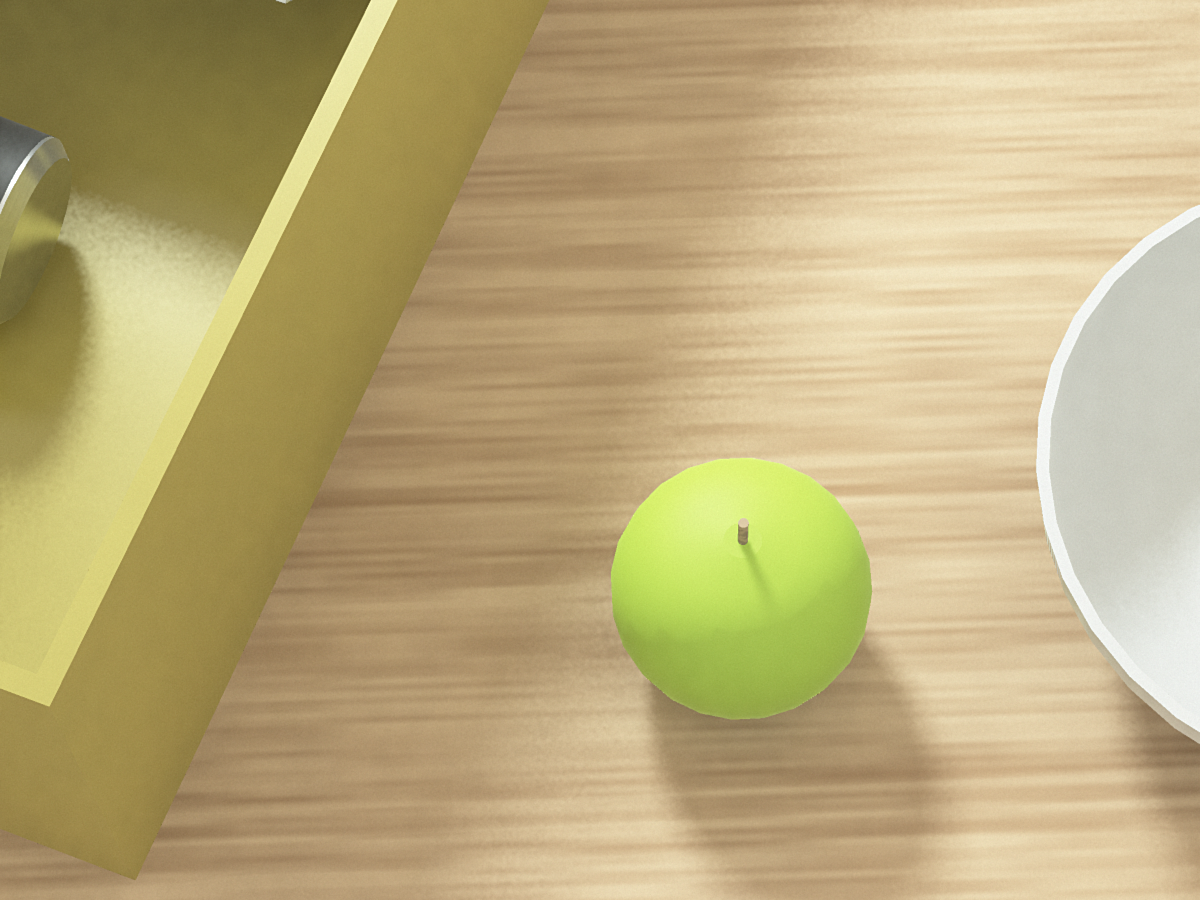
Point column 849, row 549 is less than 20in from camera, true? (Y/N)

N

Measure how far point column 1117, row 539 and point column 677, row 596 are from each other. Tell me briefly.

~4.8in

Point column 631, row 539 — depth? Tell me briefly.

Somewhere near 31.2in.

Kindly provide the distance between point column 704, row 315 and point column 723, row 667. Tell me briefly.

4.9in or so.

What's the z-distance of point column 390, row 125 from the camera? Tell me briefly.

Maybe 31.5in.

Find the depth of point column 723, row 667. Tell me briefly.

About 30.6in.

